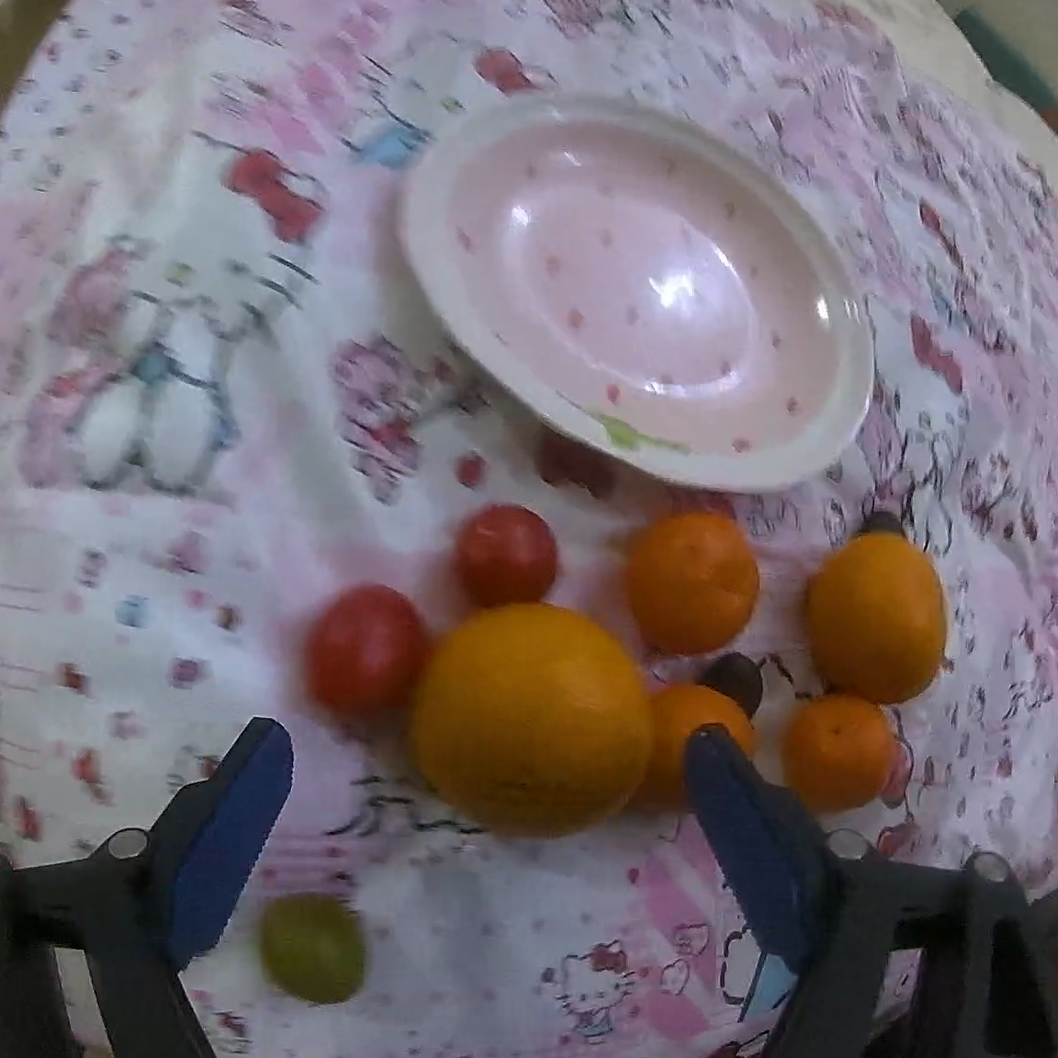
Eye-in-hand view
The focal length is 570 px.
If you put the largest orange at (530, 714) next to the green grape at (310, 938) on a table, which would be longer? The largest orange.
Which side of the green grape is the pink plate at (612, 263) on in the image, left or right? Right.
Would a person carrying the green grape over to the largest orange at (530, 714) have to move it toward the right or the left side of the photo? Right.
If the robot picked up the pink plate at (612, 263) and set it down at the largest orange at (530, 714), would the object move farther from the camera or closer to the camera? Closer.
